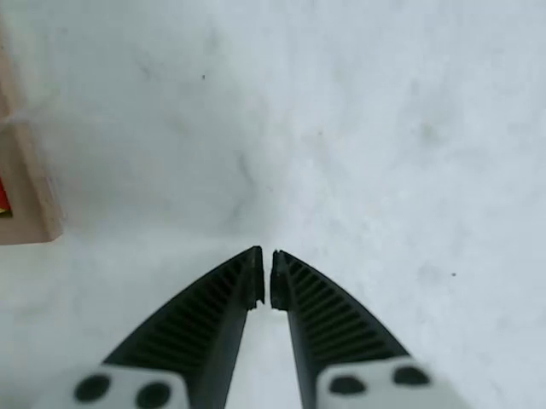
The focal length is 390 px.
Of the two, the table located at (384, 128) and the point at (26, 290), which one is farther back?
the point at (26, 290)
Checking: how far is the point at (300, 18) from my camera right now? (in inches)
about 4.4 inches
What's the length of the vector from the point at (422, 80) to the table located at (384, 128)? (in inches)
about 0.7 inches
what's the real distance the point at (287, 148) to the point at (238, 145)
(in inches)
about 0.6 inches
